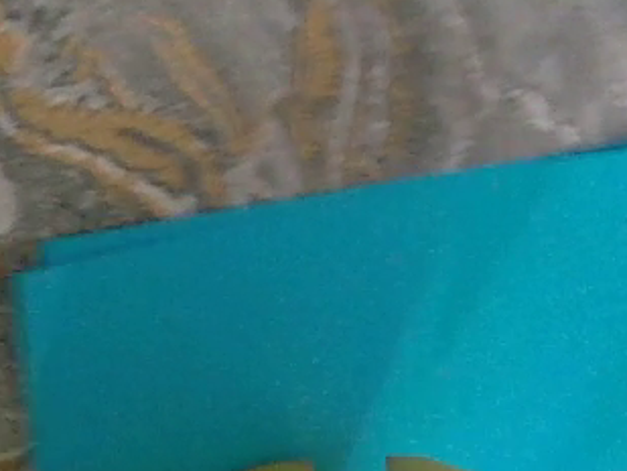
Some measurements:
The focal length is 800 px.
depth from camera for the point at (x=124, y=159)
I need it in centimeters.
6.8
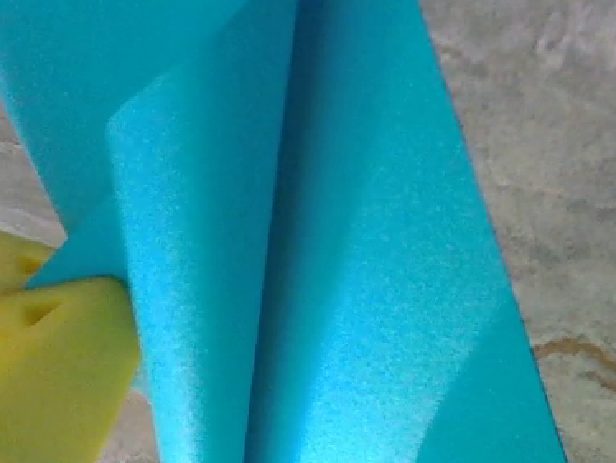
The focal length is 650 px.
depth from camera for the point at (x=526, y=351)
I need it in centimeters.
6.3
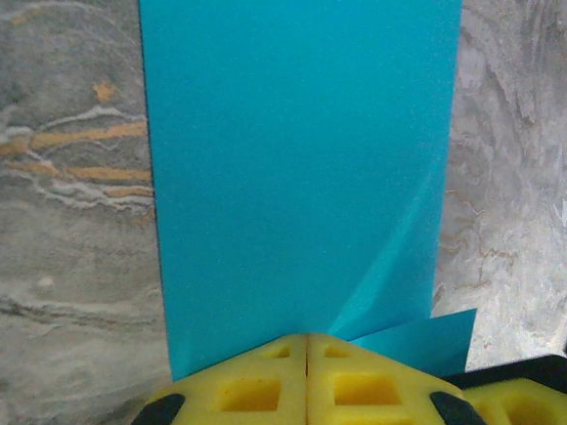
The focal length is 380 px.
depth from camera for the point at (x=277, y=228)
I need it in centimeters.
8.1
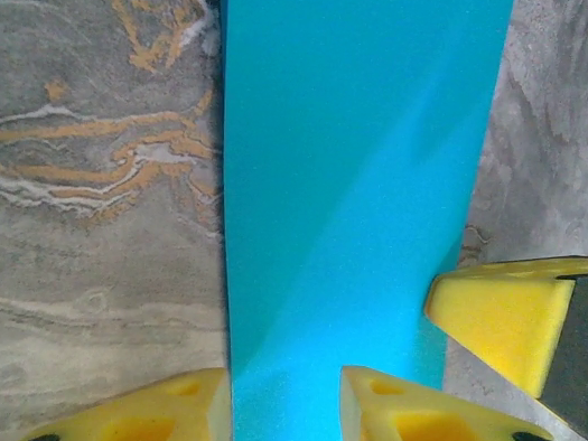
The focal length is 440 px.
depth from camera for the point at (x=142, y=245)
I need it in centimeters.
7.7
